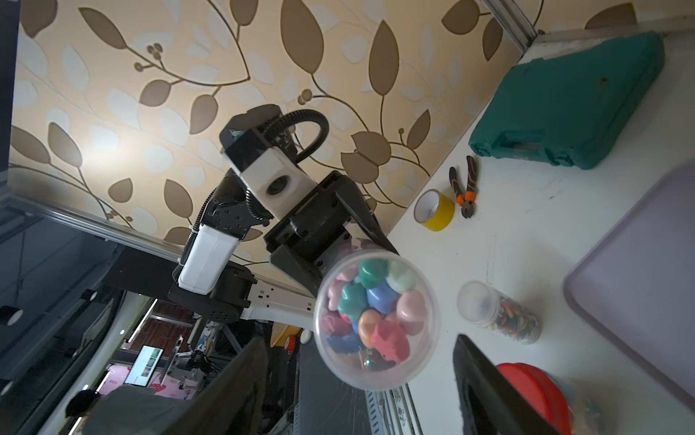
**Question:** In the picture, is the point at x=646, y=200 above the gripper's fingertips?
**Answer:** Yes.

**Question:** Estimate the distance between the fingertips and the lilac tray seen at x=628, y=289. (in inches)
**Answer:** That's about 15 in.

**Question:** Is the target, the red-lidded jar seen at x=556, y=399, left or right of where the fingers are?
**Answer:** Confirmed: right.

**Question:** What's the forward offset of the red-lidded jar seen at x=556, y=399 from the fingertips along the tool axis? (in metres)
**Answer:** 0.07 m in the pointing direction.

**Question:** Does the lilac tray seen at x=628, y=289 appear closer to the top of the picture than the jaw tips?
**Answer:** Yes.

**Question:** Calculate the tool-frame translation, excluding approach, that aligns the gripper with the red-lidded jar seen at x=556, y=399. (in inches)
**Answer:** Move 7 in to the right and 6 in down.

